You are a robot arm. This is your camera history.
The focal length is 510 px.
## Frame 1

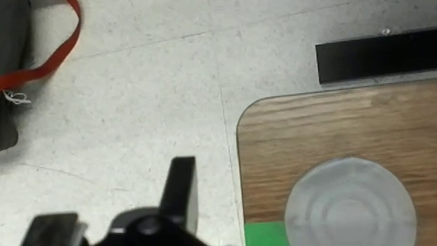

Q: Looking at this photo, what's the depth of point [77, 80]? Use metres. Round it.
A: 1.04 m.
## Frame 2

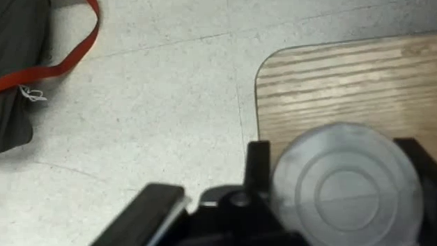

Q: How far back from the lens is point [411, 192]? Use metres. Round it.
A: 0.14 m.
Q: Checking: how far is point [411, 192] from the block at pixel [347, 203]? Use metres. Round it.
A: 0.02 m.
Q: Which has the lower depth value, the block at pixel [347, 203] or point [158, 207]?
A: Point [158, 207].
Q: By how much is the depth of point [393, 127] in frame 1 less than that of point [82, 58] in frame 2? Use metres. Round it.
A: 0.82 m.
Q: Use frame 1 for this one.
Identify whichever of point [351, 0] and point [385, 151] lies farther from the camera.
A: Point [351, 0].
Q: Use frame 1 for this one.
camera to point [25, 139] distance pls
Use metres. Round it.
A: 1.05 m.
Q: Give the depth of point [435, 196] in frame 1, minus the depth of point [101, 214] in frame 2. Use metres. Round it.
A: -0.76 m.
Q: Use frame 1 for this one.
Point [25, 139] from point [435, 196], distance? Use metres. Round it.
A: 0.96 m.
